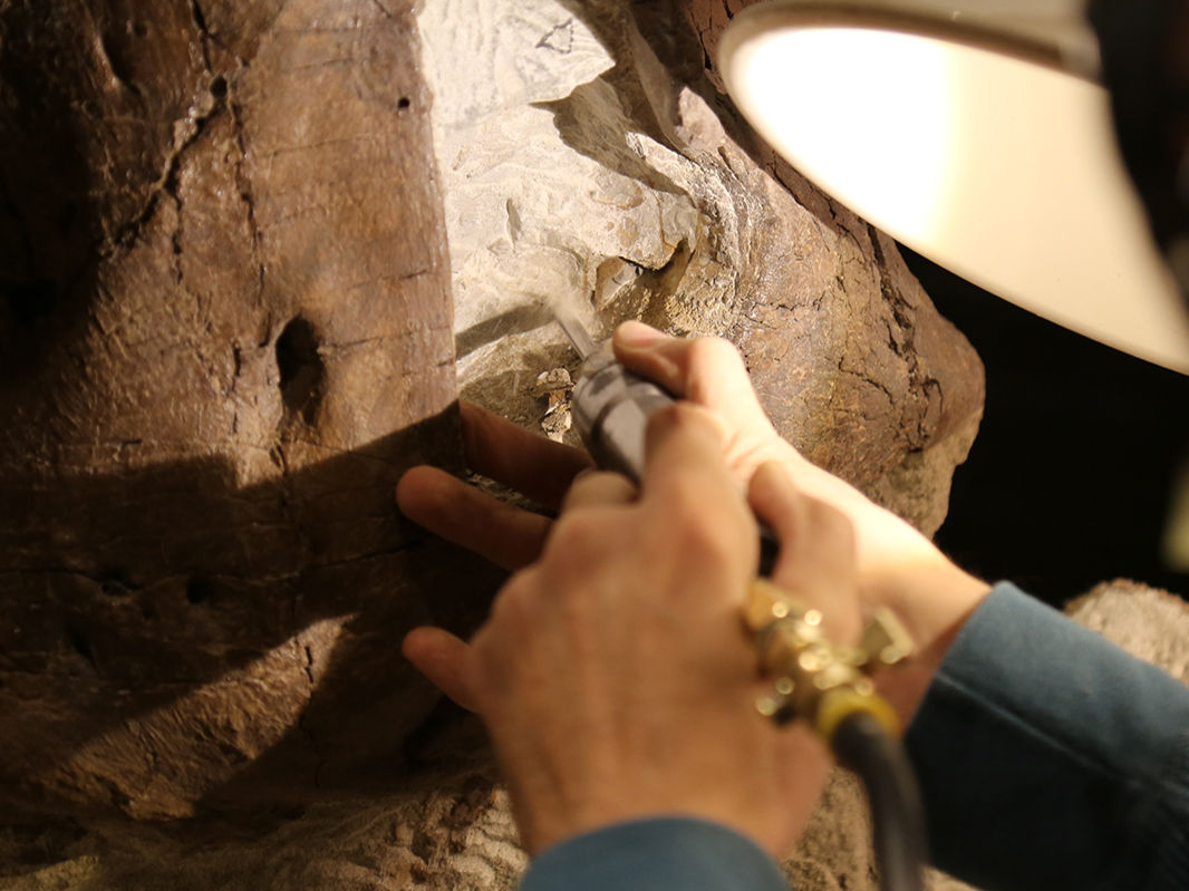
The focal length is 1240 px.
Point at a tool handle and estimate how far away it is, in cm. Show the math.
Pixel: (625, 426)
Edge pixels: (579, 373), (770, 574)
Size in the image = √((770 - 579)² + (574 - 373)²) = 277 px
Physical size ≈ 9.8 cm
Depth = focal length × physical size / size in the image = 1240 × 9.8 / 277 = 43.9 cm
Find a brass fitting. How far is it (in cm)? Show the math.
Pixel: (820, 661)
Edge pixels: (745, 619), (898, 718)
Size in the image = √((898 - 745)² + (718 - 619)²) = 182 px
Physical size ≈ 4.3 cm
Depth = focal length × physical size / size in the image = 1240 × 4.3 / 182 = 29.3 cm
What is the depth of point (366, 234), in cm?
45.5
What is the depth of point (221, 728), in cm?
48.5
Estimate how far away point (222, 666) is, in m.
0.473
